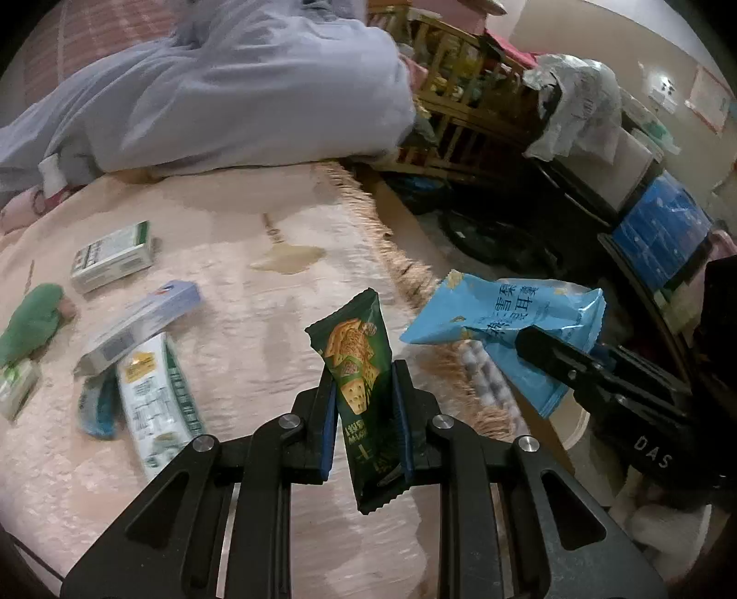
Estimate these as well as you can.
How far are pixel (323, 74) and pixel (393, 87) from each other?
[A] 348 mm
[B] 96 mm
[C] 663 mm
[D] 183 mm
[B] 96 mm
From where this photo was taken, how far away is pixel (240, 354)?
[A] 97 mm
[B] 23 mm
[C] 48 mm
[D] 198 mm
[D] 198 mm
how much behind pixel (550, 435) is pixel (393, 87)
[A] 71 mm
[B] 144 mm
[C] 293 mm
[A] 71 mm
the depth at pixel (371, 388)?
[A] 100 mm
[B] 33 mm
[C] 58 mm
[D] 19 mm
[A] 100 mm
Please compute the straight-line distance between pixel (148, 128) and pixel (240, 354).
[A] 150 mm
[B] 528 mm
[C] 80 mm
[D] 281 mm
[D] 281 mm
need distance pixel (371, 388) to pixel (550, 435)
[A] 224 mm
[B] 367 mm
[A] 224 mm
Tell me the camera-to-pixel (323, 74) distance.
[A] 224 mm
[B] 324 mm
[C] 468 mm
[A] 224 mm
